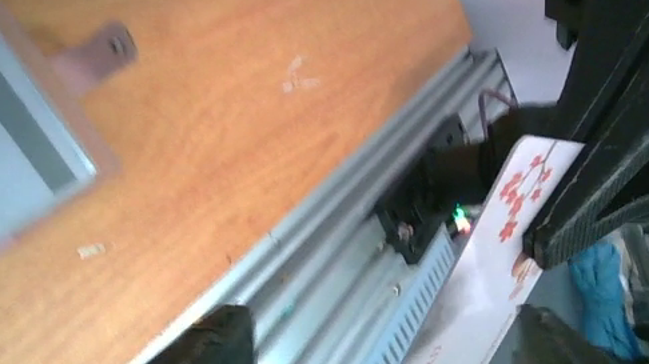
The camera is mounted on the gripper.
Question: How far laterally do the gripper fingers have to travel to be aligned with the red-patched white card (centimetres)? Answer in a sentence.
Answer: That's 2.3 centimetres to the right.

